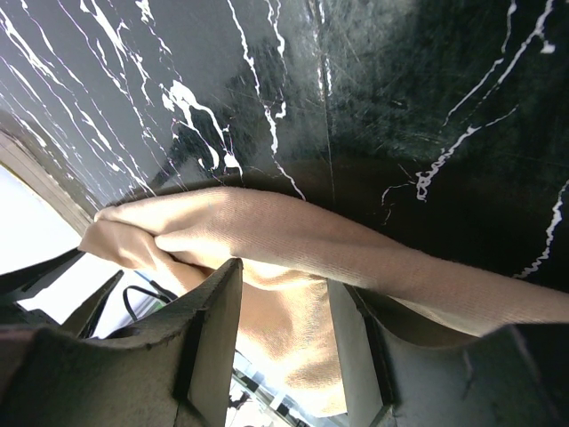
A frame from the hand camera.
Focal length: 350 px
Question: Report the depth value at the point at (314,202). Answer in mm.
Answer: 127 mm

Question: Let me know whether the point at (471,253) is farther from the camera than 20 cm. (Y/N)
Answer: N

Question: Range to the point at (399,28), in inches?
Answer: 2.6 in

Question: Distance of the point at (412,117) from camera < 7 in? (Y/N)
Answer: Y

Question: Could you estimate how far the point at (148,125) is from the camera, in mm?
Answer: 166 mm

